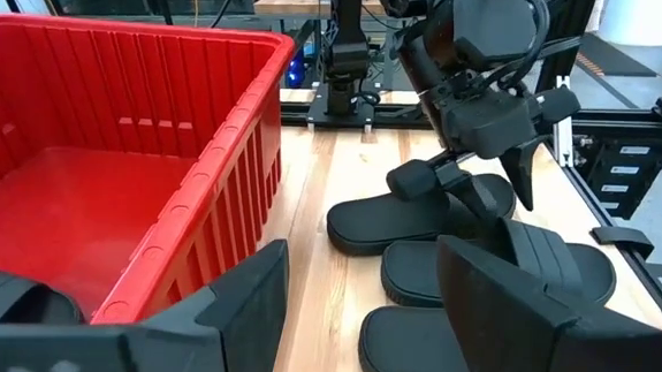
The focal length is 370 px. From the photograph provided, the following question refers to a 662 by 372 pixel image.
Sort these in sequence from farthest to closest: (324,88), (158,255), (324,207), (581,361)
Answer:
(324,88)
(324,207)
(158,255)
(581,361)

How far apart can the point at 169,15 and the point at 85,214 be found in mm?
4880

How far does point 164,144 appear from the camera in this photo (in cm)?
60.8

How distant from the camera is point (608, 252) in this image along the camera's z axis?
44.2 cm

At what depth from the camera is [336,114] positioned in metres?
0.724

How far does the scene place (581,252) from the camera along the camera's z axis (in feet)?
1.344

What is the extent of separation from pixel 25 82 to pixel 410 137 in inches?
24.63

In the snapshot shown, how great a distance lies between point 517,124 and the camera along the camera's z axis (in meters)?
0.314

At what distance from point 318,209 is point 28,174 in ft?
1.469

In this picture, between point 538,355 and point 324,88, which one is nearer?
point 538,355

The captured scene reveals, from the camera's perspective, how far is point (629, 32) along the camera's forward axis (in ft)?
12.752

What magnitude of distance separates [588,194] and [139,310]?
598mm

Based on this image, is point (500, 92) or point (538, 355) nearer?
point (538, 355)

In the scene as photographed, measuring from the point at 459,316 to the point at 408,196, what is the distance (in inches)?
11.37

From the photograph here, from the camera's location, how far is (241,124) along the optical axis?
29.0cm

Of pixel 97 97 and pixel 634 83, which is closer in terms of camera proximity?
pixel 97 97

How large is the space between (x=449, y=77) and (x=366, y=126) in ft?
1.145

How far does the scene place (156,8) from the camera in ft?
15.894

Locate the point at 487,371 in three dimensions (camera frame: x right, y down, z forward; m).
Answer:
(0.033, 0.040, 0.079)

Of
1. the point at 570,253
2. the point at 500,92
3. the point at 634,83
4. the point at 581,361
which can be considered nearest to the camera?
the point at 581,361

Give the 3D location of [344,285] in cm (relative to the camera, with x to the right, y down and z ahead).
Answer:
(1.6, 11.1, 41.8)

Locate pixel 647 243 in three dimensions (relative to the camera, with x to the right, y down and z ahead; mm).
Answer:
(384, 70, 445)

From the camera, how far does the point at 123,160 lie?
60.6cm
